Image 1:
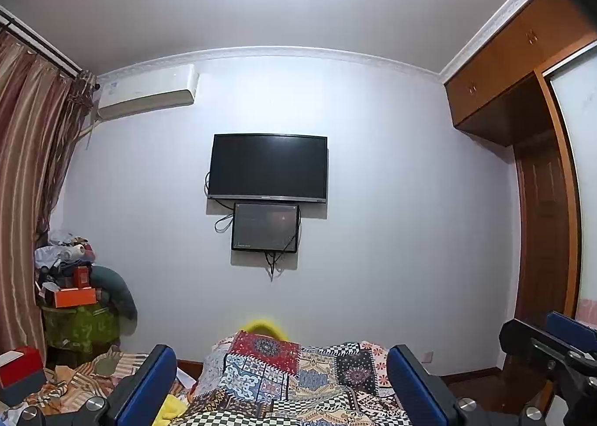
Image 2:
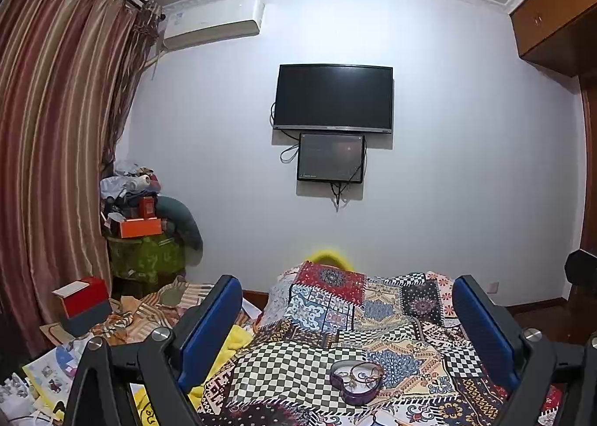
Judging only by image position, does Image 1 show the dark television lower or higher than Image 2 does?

lower

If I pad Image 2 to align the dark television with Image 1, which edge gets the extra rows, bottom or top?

top

